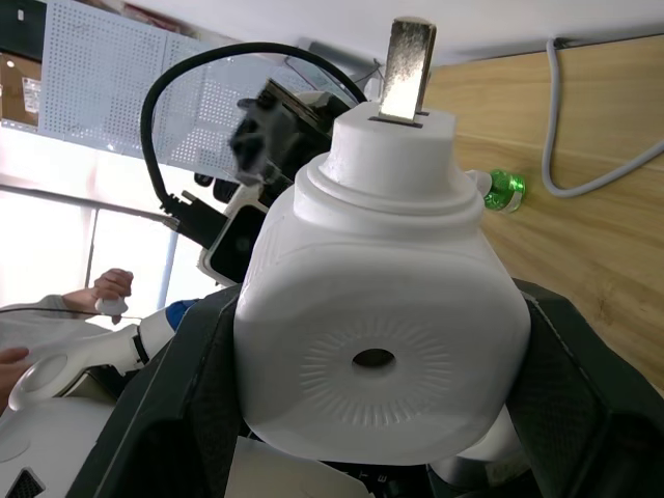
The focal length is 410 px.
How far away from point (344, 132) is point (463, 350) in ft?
0.15

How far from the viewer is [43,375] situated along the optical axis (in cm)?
33.1

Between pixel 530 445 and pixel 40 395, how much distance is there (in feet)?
1.19

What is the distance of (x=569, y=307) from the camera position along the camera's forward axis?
77 millimetres

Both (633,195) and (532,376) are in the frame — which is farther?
(633,195)

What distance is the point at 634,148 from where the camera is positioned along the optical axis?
1.087 ft

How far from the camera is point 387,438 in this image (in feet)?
0.29

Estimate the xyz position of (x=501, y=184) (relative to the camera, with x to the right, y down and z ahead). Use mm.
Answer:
(188, -73, 442)

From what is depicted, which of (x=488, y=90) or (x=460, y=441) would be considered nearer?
(x=460, y=441)

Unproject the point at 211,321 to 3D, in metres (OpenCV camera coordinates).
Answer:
(-0.023, 0.014, 0.078)

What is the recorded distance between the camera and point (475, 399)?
8.3 cm

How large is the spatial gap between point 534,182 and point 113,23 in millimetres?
1223

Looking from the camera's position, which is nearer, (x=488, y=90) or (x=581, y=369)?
(x=581, y=369)

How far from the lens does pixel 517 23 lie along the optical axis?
0.43 meters

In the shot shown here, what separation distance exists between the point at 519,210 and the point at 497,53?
0.836 feet

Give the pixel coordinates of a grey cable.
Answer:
[548,158]

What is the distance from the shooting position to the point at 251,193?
0.678ft

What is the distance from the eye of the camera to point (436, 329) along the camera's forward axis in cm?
7.3
